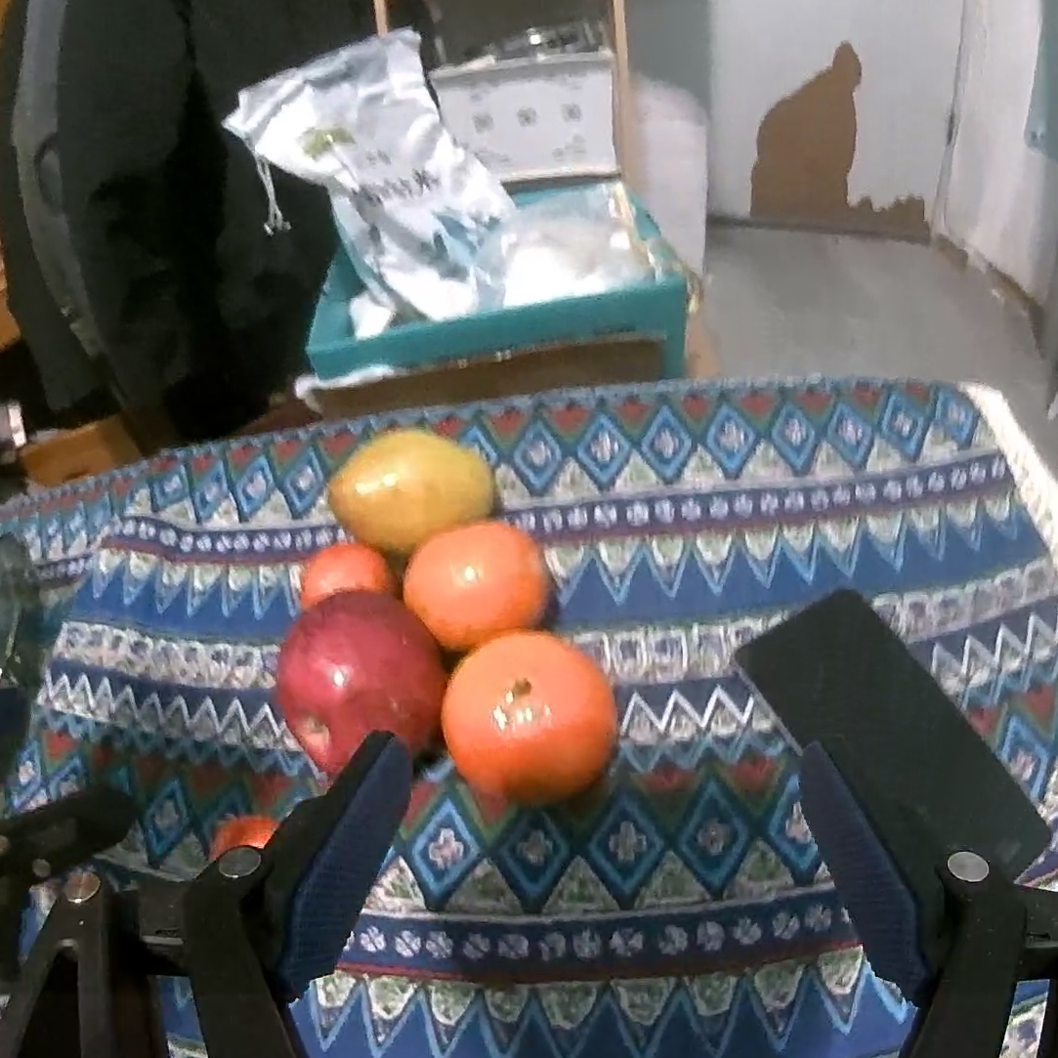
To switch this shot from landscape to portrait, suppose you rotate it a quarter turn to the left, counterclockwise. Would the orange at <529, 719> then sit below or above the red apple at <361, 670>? above
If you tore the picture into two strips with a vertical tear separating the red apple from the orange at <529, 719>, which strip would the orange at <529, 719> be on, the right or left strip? right
